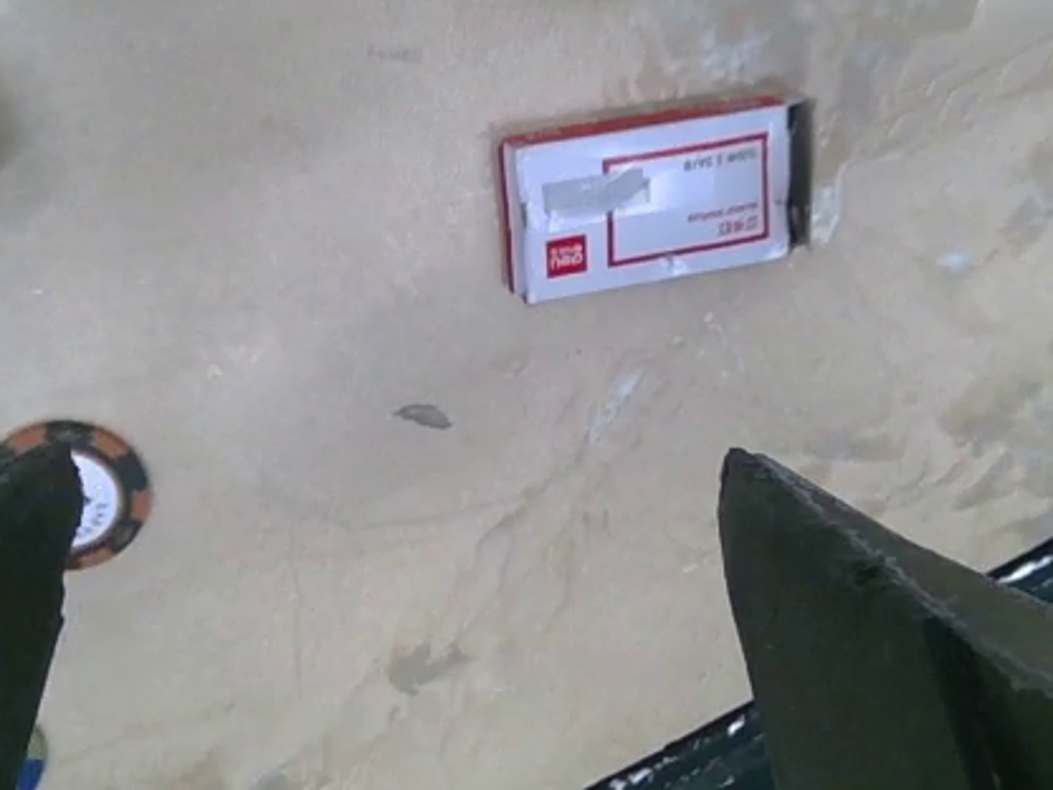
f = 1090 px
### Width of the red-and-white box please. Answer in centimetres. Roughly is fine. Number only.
4

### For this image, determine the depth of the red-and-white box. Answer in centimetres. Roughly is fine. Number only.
26

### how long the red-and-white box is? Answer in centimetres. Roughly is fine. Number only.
8

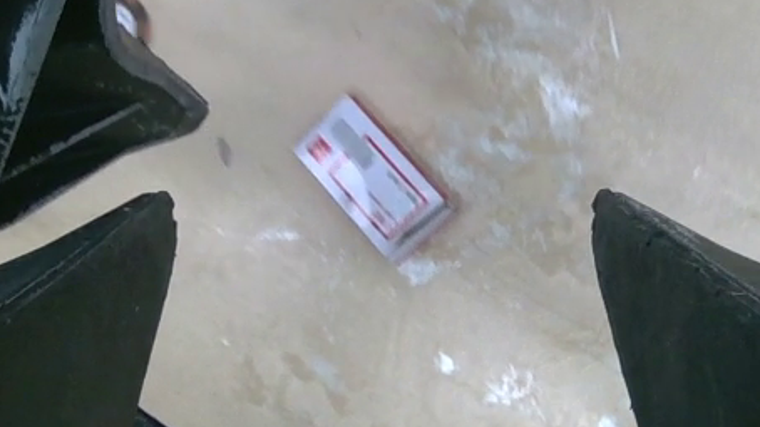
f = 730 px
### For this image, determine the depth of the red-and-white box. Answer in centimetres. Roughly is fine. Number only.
34

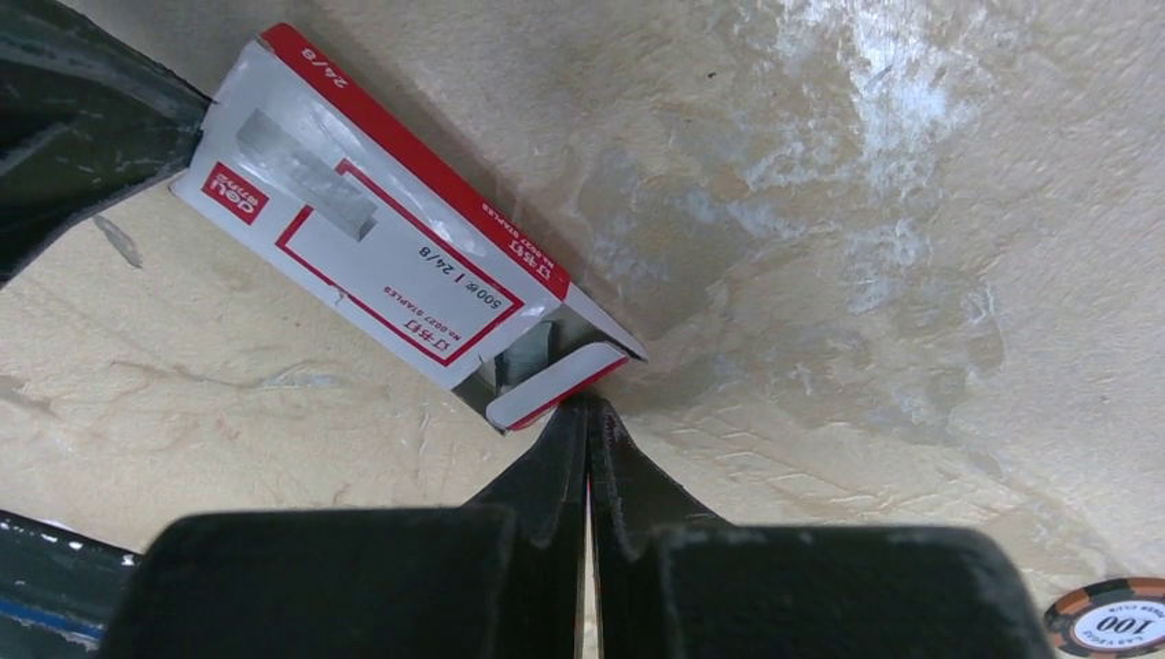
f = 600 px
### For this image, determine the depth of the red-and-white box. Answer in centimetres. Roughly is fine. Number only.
10

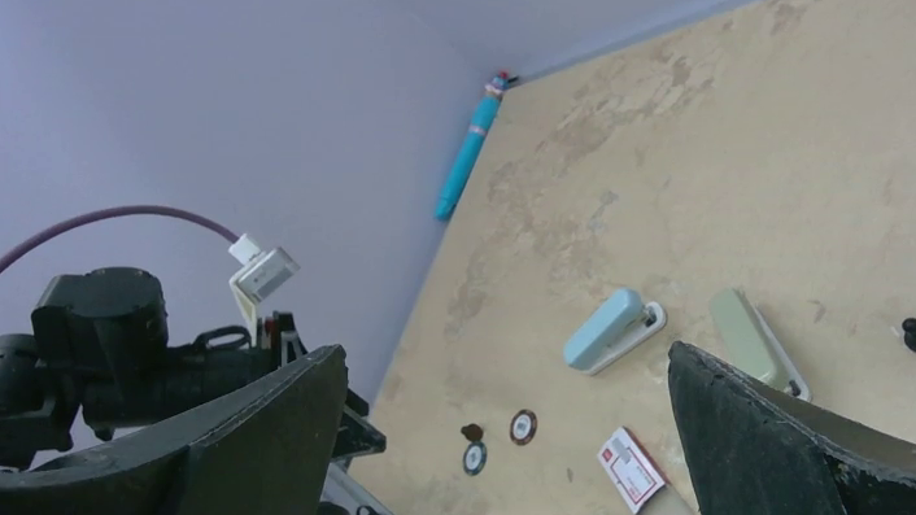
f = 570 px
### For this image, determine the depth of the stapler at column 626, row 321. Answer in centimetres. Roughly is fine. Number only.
52

